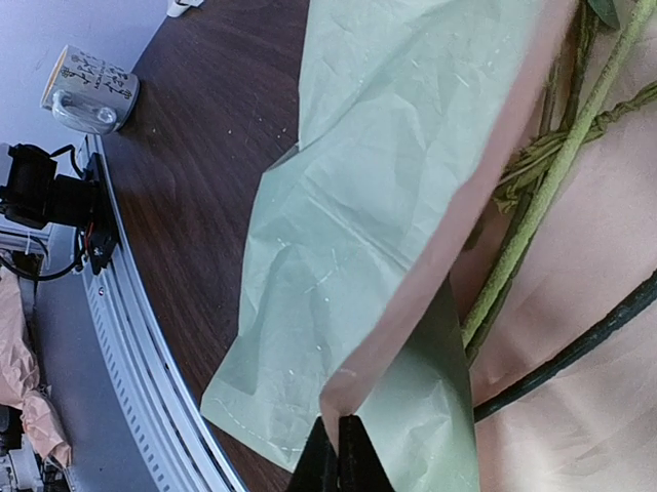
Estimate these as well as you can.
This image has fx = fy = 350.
<question>what is distance of the mug to the camera
Answer in centimetres. Format: JSON</question>
<answer>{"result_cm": 32.2}</answer>
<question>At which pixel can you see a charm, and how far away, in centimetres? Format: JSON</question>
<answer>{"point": null, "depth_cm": null}</answer>
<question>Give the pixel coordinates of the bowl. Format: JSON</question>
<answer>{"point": null}</answer>
